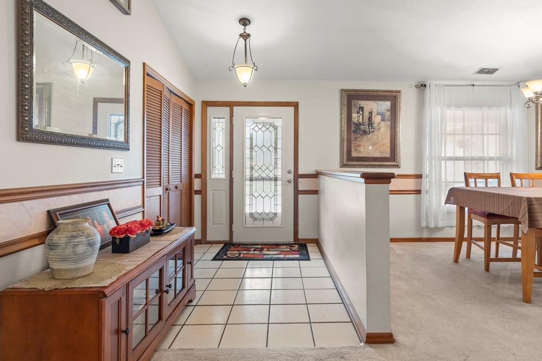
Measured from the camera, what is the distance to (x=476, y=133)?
13.3 feet

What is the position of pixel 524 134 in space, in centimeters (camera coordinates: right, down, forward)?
(376, -68, 397)

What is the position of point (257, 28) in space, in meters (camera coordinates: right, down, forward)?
(-0.13, -1.71, 3.19)

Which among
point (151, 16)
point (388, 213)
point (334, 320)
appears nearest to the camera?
point (388, 213)

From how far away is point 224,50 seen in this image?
3.60 m

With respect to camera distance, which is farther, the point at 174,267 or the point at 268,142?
the point at 268,142

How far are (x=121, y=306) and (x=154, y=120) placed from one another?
6.70 feet

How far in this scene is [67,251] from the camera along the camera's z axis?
137 cm

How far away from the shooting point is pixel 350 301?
2.22m

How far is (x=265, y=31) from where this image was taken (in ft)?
10.6

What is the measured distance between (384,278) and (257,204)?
270 centimetres

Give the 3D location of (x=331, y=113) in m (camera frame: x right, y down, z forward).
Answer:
(0.93, -1.01, 4.24)

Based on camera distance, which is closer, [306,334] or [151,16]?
[306,334]

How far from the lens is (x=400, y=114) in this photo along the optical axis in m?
4.16

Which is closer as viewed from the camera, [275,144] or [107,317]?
[107,317]

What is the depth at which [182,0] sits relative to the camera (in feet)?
9.38

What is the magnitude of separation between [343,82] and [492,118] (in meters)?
2.29

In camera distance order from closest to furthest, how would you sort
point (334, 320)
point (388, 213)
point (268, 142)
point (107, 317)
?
point (107, 317)
point (388, 213)
point (334, 320)
point (268, 142)

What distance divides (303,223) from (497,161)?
306 centimetres

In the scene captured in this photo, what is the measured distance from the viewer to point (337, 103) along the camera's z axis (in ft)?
13.9

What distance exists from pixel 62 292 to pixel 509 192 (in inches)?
135

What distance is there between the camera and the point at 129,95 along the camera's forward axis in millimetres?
2452

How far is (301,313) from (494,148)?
12.8ft
